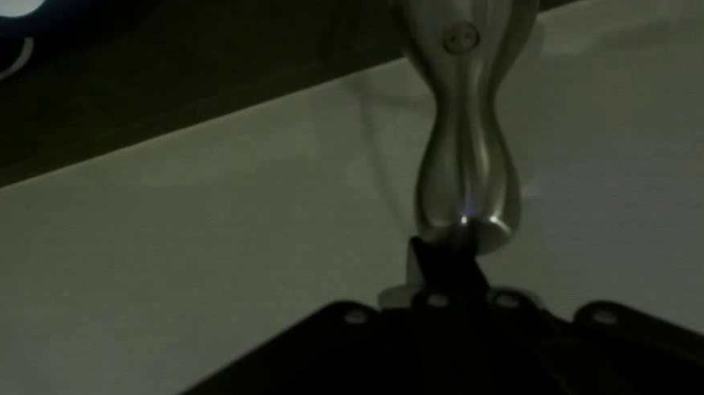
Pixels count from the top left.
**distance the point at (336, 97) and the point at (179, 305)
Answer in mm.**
146 millimeters

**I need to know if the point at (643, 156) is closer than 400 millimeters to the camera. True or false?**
True

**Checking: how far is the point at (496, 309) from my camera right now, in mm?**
128 millimeters

